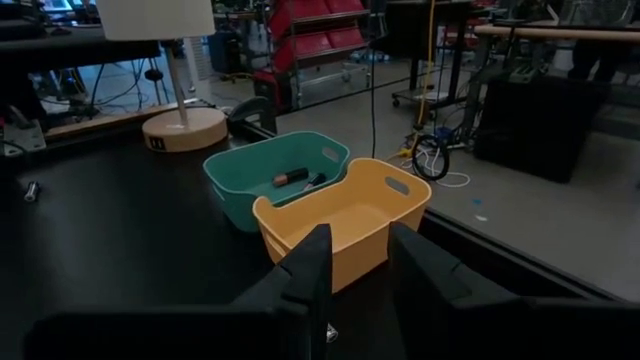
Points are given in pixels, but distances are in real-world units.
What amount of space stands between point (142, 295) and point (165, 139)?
0.303 m

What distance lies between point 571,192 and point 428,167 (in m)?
0.824

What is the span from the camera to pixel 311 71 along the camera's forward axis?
12.013 ft

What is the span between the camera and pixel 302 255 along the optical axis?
8.0cm

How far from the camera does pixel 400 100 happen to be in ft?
10.839

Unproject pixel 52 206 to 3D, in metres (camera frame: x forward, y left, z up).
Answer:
(0.401, 0.338, -0.032)

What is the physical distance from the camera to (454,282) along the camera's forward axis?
0.213ft

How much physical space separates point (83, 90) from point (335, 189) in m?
4.294

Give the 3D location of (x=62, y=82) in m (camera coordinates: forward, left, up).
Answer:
(3.525, 2.856, 1.082)

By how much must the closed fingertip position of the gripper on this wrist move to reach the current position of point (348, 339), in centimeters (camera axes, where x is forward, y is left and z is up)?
(13.1, -0.9, -9.9)

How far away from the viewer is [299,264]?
7.5cm

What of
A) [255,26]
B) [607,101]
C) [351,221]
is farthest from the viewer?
[255,26]

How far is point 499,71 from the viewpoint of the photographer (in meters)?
2.104

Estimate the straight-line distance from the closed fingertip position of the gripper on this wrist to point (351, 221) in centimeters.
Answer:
25.1

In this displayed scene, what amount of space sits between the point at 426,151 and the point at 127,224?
2111 millimetres

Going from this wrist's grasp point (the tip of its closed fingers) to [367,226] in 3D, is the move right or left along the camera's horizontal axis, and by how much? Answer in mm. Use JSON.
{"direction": "right", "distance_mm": 38}

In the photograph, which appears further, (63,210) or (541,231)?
(541,231)

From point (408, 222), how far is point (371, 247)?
44 millimetres

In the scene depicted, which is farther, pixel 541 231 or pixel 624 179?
pixel 624 179

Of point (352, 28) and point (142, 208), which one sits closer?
point (142, 208)

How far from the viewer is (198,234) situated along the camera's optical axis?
1.148 feet

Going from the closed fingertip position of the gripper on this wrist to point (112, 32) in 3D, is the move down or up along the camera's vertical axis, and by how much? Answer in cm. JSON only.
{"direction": "up", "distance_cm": 21.9}

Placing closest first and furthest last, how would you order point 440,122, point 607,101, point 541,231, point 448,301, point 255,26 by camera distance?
point 448,301 → point 541,231 → point 607,101 → point 440,122 → point 255,26

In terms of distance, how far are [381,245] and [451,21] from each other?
2.835 m

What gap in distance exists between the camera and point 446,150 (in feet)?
6.454

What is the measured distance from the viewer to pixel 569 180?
1977 millimetres

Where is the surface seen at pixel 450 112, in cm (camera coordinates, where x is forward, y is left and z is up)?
(287.3, -113.5, 60.8)
